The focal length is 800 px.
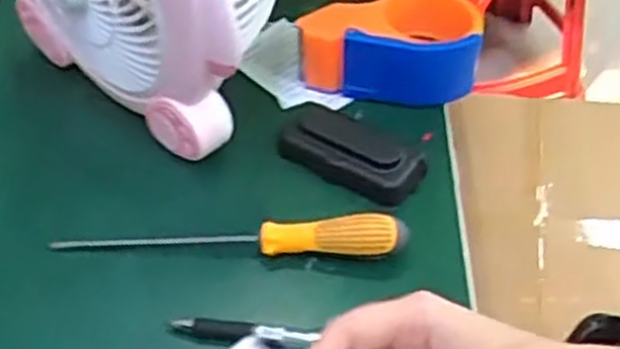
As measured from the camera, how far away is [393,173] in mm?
557

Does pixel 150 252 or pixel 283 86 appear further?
pixel 283 86

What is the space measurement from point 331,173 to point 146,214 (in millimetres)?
141

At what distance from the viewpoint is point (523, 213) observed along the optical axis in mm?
1144

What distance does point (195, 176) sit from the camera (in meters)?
0.592

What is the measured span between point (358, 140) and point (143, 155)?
0.541 ft

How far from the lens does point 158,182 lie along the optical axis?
23.52 inches

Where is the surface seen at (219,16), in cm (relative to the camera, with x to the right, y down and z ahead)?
(-5.7, -10.0, 50.8)

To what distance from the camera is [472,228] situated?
44.10 inches

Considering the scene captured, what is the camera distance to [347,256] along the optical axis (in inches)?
20.83

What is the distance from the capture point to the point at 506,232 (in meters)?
1.134

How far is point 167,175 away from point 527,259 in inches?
27.57

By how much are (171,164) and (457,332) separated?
304 millimetres

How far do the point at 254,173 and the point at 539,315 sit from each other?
0.546m

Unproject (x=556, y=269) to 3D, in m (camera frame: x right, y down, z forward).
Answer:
(0.330, 0.127, 1.065)

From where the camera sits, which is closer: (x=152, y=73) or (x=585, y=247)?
(x=152, y=73)

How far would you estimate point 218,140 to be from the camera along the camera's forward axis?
1.897ft

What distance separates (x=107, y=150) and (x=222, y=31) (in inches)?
6.48

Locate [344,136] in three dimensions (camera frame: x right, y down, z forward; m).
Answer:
(0.025, -0.028, 0.579)

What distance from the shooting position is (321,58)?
0.612m

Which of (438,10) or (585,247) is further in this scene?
(585,247)

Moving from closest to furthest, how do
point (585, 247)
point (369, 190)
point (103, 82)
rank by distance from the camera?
1. point (369, 190)
2. point (103, 82)
3. point (585, 247)

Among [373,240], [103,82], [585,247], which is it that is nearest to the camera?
[373,240]
